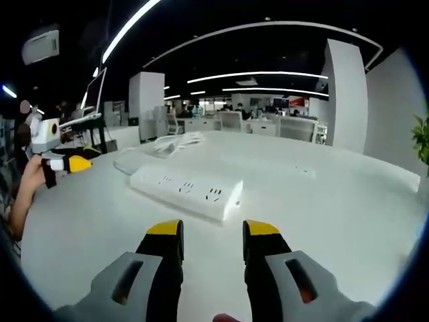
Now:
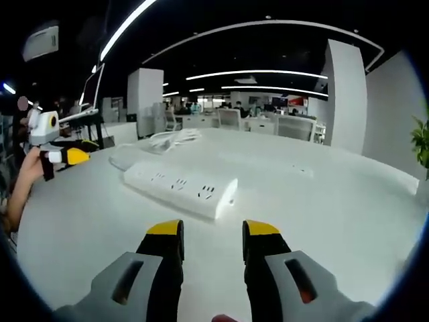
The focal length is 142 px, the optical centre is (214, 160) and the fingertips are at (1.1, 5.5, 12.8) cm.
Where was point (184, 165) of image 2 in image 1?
[188, 168]
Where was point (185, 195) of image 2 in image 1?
[193, 198]
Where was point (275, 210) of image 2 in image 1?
[279, 211]
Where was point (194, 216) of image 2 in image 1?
[201, 218]
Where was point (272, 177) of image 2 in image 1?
[275, 178]
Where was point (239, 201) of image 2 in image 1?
[245, 203]
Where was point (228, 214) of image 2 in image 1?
[234, 215]
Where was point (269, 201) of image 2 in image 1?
[273, 202]
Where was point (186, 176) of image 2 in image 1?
[193, 179]
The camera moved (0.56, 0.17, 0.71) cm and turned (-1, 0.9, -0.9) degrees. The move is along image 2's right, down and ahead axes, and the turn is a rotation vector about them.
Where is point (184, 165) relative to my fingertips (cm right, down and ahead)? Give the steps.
In image 1: (188, 168)
Lens distortion: small
Without the rotation = (188, 168) rotated by (1, -0.9, 0.9) degrees = (186, 165)
Parallax in x = 186 − 184 = 2 px, too small to triangulate
Estimated depth ≈ 35.0 cm
Right of the camera ≈ -7.6 cm
Down from the camera ≈ 1.1 cm
From the fingertips = (right, down, depth) − fingertips = (-7.6, 1.1, 35.0) − (1.1, 5.5, 12.8) = (-8.7, -4.4, 22.2) cm
Is that point where the fingertips would close? no
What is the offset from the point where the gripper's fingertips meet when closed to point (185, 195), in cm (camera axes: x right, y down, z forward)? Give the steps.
In image 1: (193, 198)
Lens distortion: small
Without the rotation = (193, 198) rotated by (1, -0.9, 0.9) degrees = (190, 195)
Parallax in x = 190 − 185 = 5 px, too small to triangulate
Estimated depth ≈ 18.8 cm
Right of the camera ≈ -4.0 cm
Down from the camera ≈ 4.7 cm
From the fingertips = (right, down, depth) − fingertips = (-4.0, 4.7, 18.8) − (1.1, 5.5, 12.8) = (-5.1, -0.8, 6.0) cm
Is that point where the fingertips would close? no
